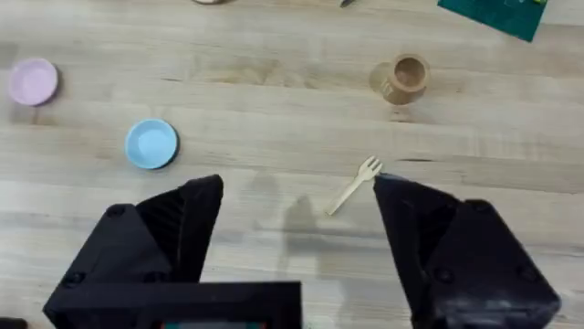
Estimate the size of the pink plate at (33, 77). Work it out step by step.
Physical size ≈ 7.9 cm
Edge pixels: (9, 82), (57, 82)
Size in the image = 57 - 9 = 48 px
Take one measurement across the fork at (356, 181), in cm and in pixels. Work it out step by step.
Physical size ≈ 11.3 cm
Edge pixels: (326, 212), (378, 160)
Size in the image = √((378 - 326)² + (212 - 160)²) = 74 px
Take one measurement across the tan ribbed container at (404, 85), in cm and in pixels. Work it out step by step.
Physical size ≈ 7.6 cm
Edge pixels: (395, 104), (417, 55)
Size in the image = √((417 - 395)² + (104 - 55)²) = 54 px
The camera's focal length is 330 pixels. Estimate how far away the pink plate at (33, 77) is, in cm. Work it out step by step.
Depth = focal length × physical size / size in the image = 330 × 7.9 / 48 = 54.3 cm
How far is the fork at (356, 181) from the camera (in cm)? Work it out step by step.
Depth = focal length × physical size / size in the image = 330 × 11.3 / 74 = 50.4 cm
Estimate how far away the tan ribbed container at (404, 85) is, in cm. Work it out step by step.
Depth = focal length × physical size / size in the image = 330 × 7.6 / 54 = 46.4 cm
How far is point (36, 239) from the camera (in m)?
0.50
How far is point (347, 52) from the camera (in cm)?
54.0
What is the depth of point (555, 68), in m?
0.53
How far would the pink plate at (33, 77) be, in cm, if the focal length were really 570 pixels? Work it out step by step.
Depth = focal length × physical size / size in the image = 570 × 7.9 / 48 = 93.8 cm
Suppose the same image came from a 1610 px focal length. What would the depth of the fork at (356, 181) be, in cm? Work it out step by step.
Depth = focal length × physical size / size in the image = 1610 × 11.3 / 74 = 245.9 cm
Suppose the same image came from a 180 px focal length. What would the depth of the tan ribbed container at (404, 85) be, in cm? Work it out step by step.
Depth = focal length × physical size / size in the image = 180 × 7.6 / 54 = 25.3 cm
